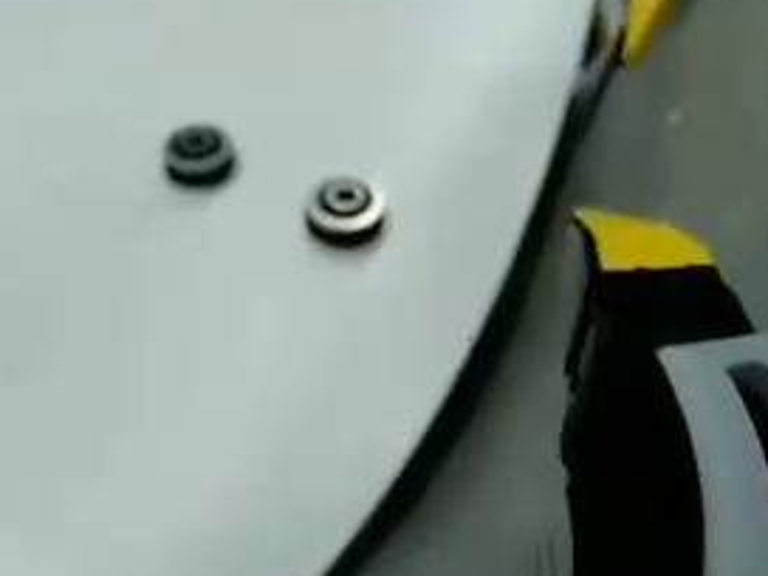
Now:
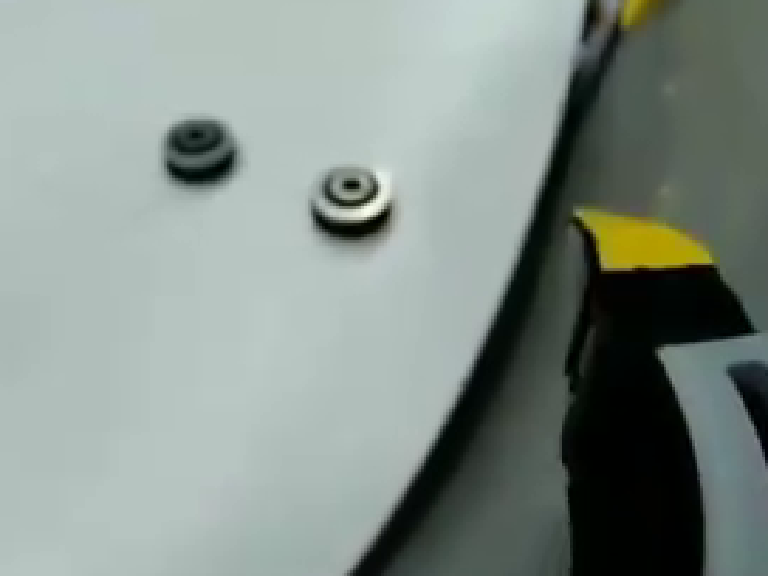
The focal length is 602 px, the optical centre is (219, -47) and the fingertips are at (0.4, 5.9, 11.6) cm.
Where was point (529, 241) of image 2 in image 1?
[520, 259]
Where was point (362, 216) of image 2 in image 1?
[355, 226]
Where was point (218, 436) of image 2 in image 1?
[206, 433]
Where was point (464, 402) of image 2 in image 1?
[448, 407]
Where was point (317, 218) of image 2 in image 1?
[311, 227]
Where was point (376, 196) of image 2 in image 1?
[368, 207]
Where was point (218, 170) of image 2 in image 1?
[217, 176]
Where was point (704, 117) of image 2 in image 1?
[702, 143]
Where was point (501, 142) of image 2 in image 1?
[498, 160]
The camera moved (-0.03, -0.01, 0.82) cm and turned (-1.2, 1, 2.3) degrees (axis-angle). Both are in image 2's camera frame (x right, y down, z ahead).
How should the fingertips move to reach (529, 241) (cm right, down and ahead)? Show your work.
In image 1: (520, 259)
Lens distortion: too large to triangulate
Depth by eye: about 26.7 cm
Right of the camera: about 16.7 cm
Down from the camera: about 15.6 cm
From the fingertips = (right, down, depth) - fingertips = (16.7, 15.6, 26.7) - (0.4, 5.9, 11.6) = (16.3, 9.7, 15.1) cm
Between the fingers? no
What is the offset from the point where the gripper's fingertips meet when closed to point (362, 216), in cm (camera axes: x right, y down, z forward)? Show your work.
In image 1: (355, 226)
Lens distortion: too large to triangulate
Depth by eye: about 26.9 cm
Right of the camera: about 7.0 cm
Down from the camera: about 12.8 cm
From the fingertips = (right, down, depth) - fingertips = (7.0, 12.8, 26.9) - (0.4, 5.9, 11.6) = (6.6, 6.9, 15.3) cm
Between the fingers? no
